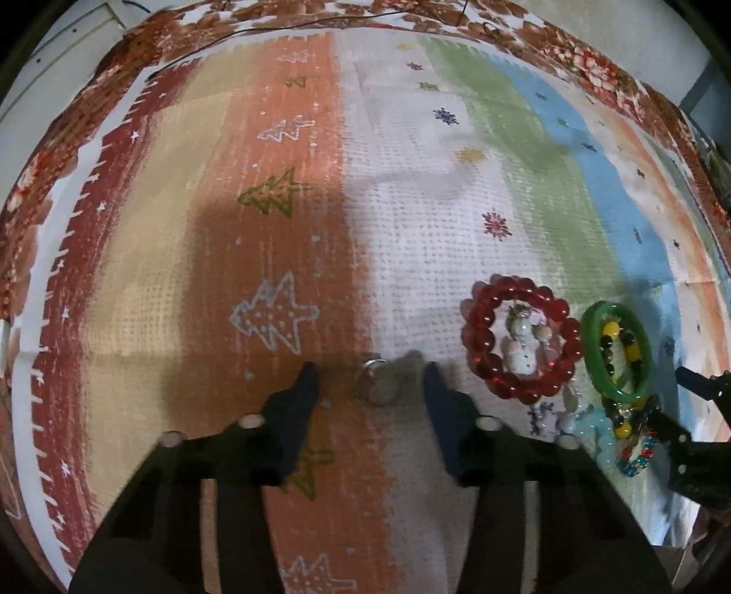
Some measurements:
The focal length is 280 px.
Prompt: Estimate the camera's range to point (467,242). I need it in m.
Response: Its depth is about 0.150 m.

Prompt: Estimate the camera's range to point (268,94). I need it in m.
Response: Its depth is about 0.185 m.

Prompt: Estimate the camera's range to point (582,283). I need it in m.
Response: Its depth is about 0.154 m.

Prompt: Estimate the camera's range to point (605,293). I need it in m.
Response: Its depth is about 0.155 m.

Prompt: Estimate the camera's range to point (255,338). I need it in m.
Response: Its depth is about 0.120 m.

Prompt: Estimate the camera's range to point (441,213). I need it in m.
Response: Its depth is about 0.154 m.

